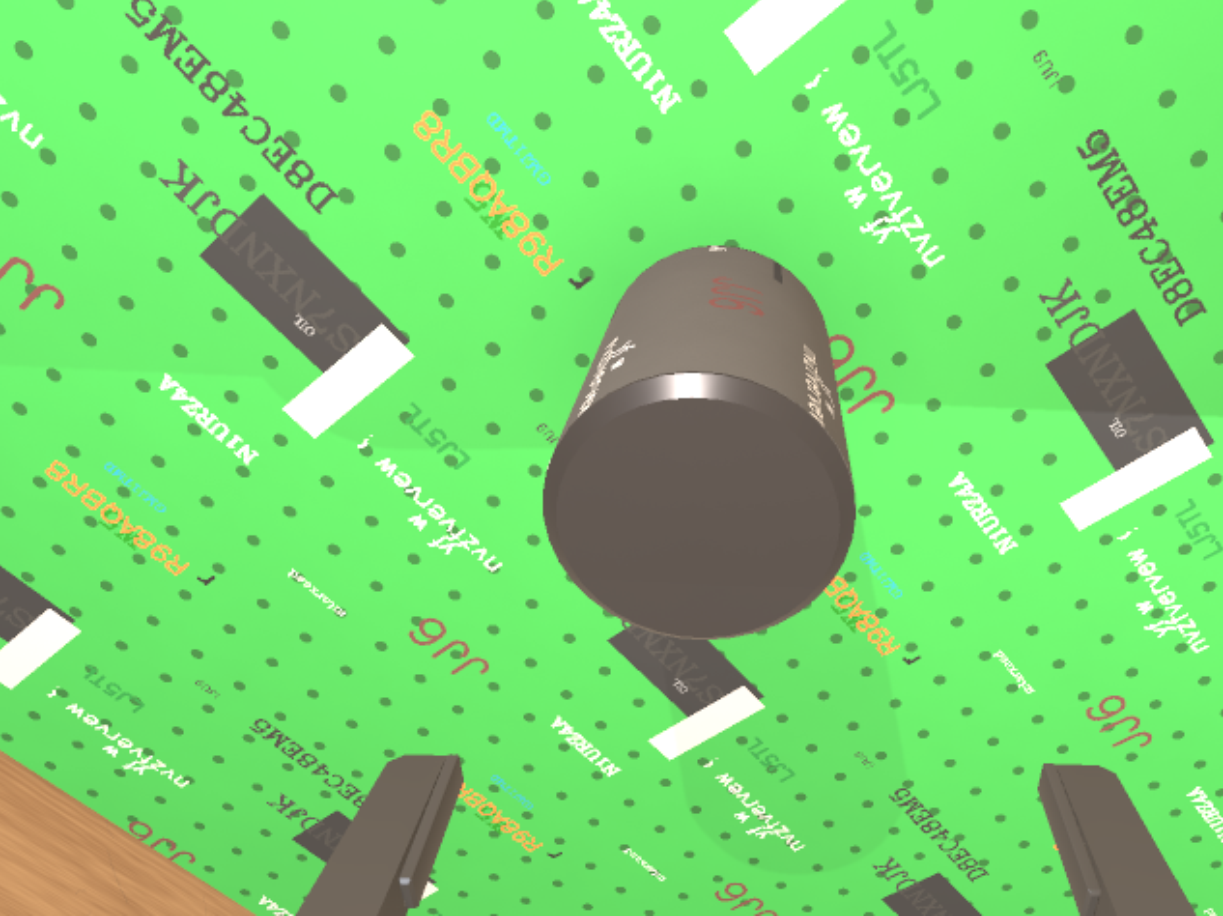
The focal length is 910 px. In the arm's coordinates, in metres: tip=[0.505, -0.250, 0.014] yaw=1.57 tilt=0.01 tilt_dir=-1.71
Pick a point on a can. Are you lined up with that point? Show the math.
Can: at (706, 453)
Going straight down, the gripper lands at: (756, 431)
Gap right in the image: about -0.011 m
Gap up in the image: about -0.006 m
Image right, in the arm's axes = (cos(yaw), sin(yaw)) = (cos(1.57), sin(1.57)) = (0.001, 1.000)
Image up, in the arm's axes = (-sin(yaw), cos(yaw)) = (-1.000, 0.001)
Move = gap right * image right + gap up * image up = -0.011 * (0.001, 1.000) + (-0.006) * (-1.000, 0.001) = (0.006, -0.011) m
Target = tip + move = (0.505, -0.250) + (0.006, -0.011) = (0.511, -0.261) m
Distance to move = sqrt(0.006^2 + (-0.011)^2) = 0.013 m
Lined up (within 0.02 m)? 0.013 < 0.02, so yes
